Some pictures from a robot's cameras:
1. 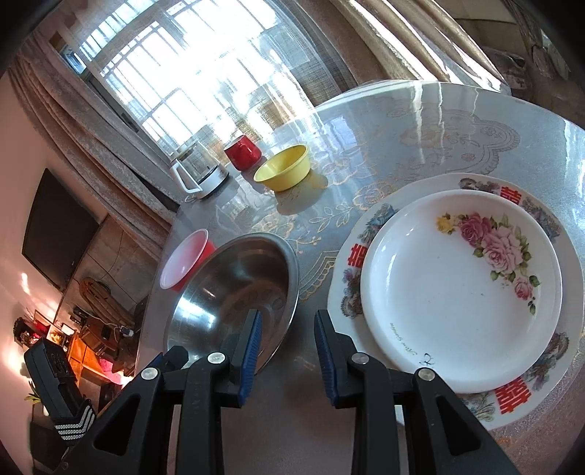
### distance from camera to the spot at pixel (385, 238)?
That's 16.1cm.

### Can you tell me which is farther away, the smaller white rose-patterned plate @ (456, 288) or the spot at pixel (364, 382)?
The smaller white rose-patterned plate @ (456, 288) is the more distant one.

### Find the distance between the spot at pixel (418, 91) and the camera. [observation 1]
About 39.6cm from the camera.

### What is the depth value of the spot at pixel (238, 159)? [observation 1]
About 58.2cm from the camera.

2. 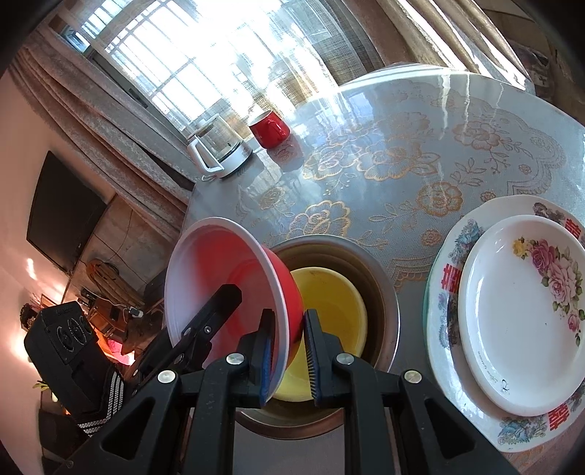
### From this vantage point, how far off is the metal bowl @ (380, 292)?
Approximately 14.2cm.

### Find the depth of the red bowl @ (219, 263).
The camera is 16.2cm from the red bowl @ (219, 263).

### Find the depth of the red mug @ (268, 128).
Somewhere near 49.5cm.

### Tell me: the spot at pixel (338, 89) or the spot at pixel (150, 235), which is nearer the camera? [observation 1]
Closer: the spot at pixel (338, 89)

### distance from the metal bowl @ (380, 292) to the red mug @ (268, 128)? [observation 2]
That's roughly 50.3cm.

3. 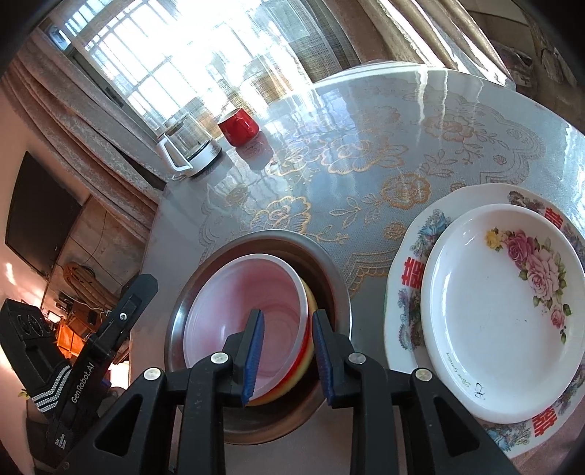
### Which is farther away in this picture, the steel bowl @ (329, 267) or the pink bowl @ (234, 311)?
That's the pink bowl.

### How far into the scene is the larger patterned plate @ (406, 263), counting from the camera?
Roughly 13.5cm.

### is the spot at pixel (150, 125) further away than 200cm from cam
Nope

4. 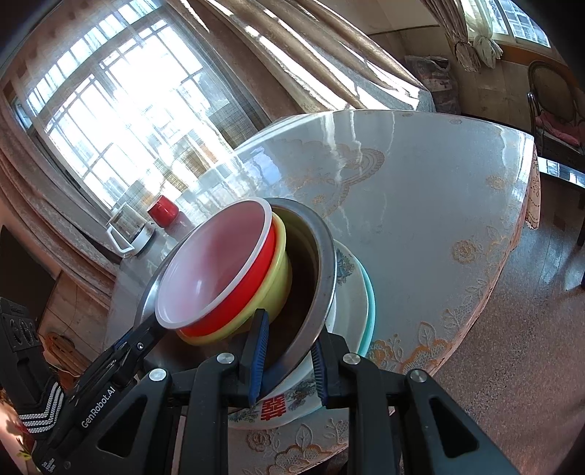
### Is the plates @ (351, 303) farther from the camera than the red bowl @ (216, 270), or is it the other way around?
The red bowl is the more distant one.

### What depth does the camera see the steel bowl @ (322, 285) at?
I'd say 10.9cm.

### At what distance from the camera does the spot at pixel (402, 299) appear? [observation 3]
About 12.5cm.

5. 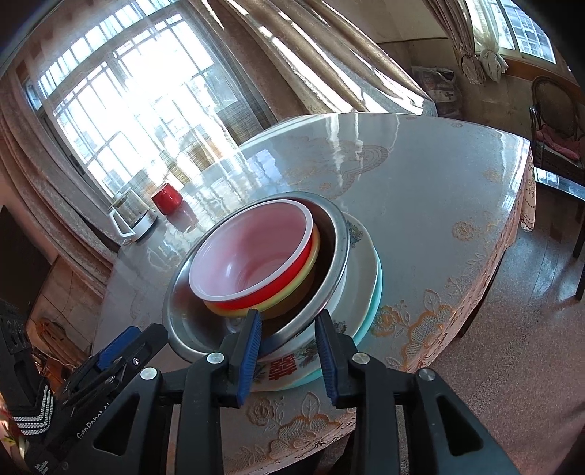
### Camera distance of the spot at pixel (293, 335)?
Approximately 11.8cm.

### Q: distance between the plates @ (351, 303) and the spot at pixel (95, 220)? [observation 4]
I get 127.0cm.

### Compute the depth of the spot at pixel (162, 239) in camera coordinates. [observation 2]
I'd say 131.5cm.

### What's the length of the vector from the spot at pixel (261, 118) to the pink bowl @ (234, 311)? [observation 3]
Roughly 63.8cm in a straight line.

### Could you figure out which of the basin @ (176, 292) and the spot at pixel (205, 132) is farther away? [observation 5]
It would be the spot at pixel (205, 132).

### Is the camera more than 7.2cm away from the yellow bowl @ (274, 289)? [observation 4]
Yep

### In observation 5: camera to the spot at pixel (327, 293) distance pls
It's about 12.4cm away.

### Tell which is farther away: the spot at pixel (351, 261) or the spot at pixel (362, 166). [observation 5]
I'd go with the spot at pixel (362, 166).

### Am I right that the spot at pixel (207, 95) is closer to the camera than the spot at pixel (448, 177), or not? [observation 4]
Nope

